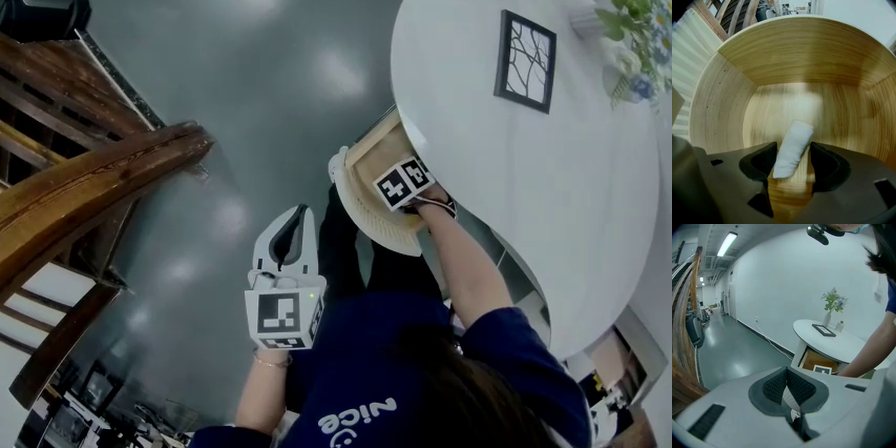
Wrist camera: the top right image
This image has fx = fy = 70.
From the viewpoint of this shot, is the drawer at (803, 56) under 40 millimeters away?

No.

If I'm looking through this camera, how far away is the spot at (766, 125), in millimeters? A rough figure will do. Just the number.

120

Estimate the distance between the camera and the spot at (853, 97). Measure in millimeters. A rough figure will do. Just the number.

84

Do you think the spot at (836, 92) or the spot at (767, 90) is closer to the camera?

spot at (836, 92)

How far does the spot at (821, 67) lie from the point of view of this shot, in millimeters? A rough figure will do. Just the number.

71

